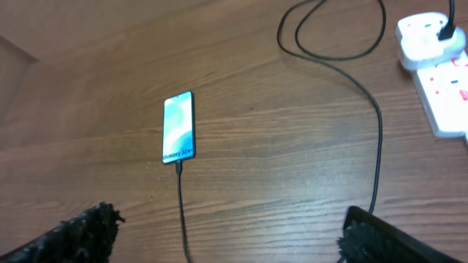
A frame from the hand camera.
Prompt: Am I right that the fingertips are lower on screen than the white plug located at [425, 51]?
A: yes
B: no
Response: A

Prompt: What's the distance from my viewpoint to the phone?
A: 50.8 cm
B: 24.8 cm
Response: A

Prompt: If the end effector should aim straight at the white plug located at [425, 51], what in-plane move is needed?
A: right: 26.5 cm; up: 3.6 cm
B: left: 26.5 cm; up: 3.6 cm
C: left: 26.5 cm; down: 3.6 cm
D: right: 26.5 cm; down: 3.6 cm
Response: A

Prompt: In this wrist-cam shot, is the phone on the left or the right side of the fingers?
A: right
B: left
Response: B

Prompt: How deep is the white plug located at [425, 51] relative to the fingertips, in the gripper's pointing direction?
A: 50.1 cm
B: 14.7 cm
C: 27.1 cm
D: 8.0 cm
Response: C

